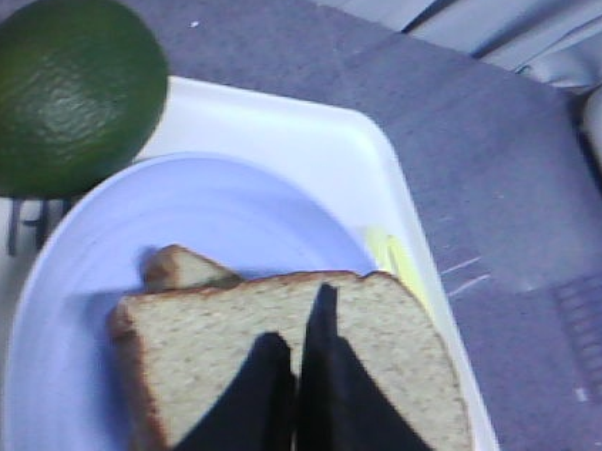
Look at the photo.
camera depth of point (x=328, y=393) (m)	0.094
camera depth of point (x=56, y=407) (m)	0.248
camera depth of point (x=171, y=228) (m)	0.320
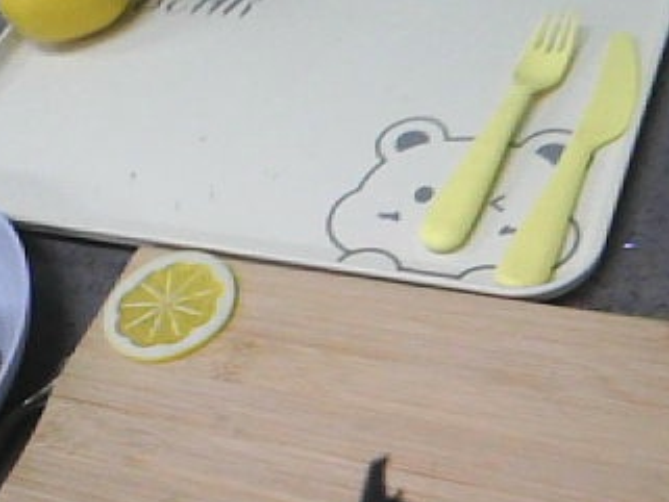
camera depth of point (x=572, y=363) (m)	0.367
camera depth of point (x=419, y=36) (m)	0.538
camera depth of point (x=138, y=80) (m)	0.575
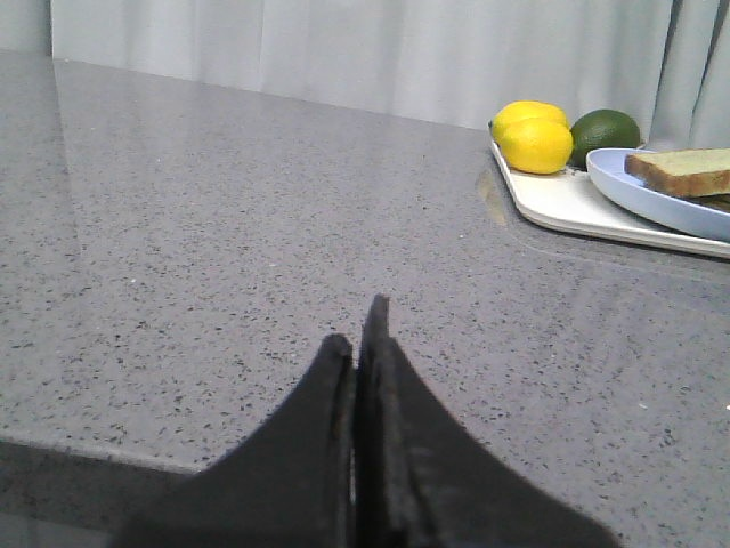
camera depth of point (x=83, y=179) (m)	0.403
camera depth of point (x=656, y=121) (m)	0.737
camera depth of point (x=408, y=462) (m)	0.068
